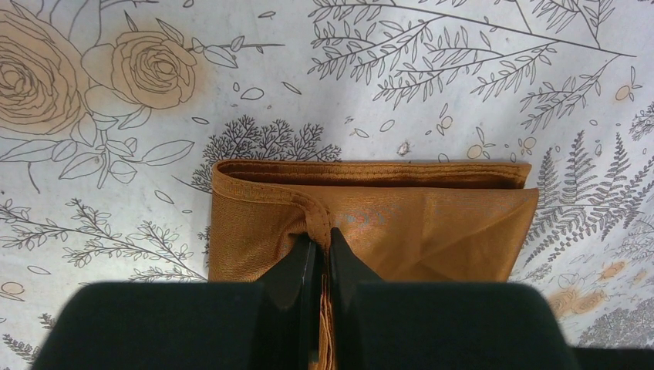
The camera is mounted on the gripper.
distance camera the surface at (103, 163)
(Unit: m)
Around 0.124m.
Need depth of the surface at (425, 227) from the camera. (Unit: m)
Around 0.181m.
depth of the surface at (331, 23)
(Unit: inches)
Around 4.7in.
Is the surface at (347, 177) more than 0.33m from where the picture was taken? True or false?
False.
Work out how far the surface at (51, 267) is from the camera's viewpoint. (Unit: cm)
Around 14.0cm.
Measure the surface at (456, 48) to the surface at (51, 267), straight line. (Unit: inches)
Around 7.7in.
